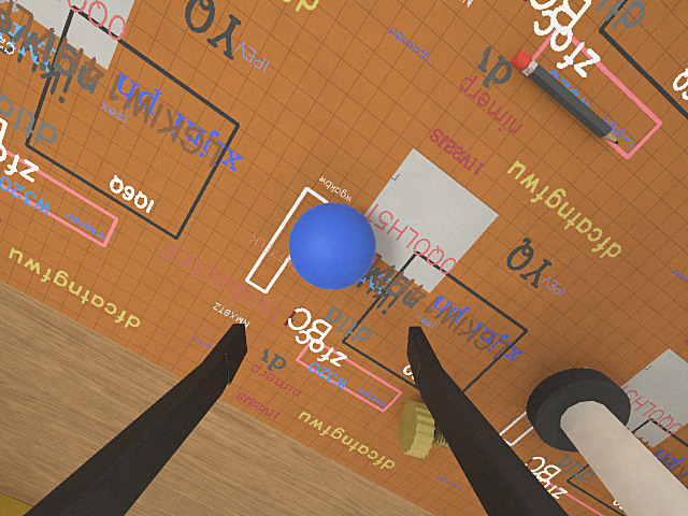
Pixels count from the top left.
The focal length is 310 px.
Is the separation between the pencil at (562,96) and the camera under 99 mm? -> No
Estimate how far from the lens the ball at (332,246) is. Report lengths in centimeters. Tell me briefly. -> In camera coordinates, the ball at (332,246) has a depth of 20.6 cm.
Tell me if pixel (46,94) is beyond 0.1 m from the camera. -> Yes
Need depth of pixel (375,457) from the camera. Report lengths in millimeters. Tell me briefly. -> In this image, the depth of pixel (375,457) is roughly 353 mm.
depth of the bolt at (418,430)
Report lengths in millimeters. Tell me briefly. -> The bolt at (418,430) lies at roughly 286 mm from the camera.
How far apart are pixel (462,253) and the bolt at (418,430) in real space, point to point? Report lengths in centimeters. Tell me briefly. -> The distance from pixel (462,253) to the bolt at (418,430) is 16.7 cm.
